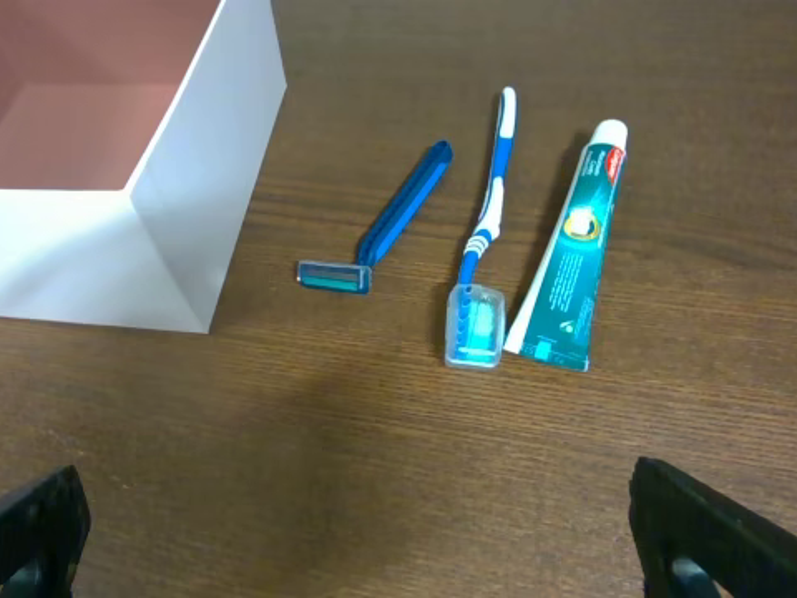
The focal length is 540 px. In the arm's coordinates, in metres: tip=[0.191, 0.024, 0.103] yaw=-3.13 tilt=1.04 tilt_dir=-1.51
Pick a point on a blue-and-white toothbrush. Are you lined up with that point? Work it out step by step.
Blue-and-white toothbrush: pixel (475, 316)
Where the gripper would land, going straight down: (367, 582)
Gap right in the image ≈ 0.048 m
Gap up in the image ≈ 0.101 m
Image right, in the arm's axes = (cos(yaw), sin(yaw)) = (cos(-3.13), sin(-3.13)) = (-1.000, -0.012)
Image up, in the arm's axes = (-sin(yaw), cos(yaw)) = (0.012, -1.000)
Move = gap right * image right + gap up * image up = 0.048 * (-1.000, -0.012) + 0.101 * (0.012, -1.000) = (-0.047, -0.102) m
New position = tip + move = (0.191, 0.024) + (-0.047, -0.102) = (0.144, -0.078) m
Length of the move = sqrt((-0.047)^2 + (-0.102)^2) = 0.112 m
Lined up (within 0.02 m)? 0.112 >= 0.02, so no
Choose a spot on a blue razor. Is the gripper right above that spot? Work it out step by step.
Blue razor: pixel (321, 274)
Where the gripper would land, going straight down: (367, 582)
Gap right in the image ≈ -0.020 m
Gap up in the image ≈ 0.132 m
Image right, in the arm's axes = (cos(yaw), sin(yaw)) = (cos(-3.13), sin(-3.13)) = (-1.000, -0.012)
Image up, in the arm's axes = (-sin(yaw), cos(yaw)) = (0.012, -1.000)
Move = gap right * image right + gap up * image up = -0.020 * (-1.000, -0.012) + 0.132 * (0.012, -1.000) = (0.022, -0.132) m
New position = tip + move = (0.191, 0.024) + (0.022, -0.132) = (0.213, -0.108) m
Length of the move = sqrt(0.022^2 + (-0.132)^2) = 0.134 m
Lined up (within 0.02 m)? 0.134 >= 0.02, so no
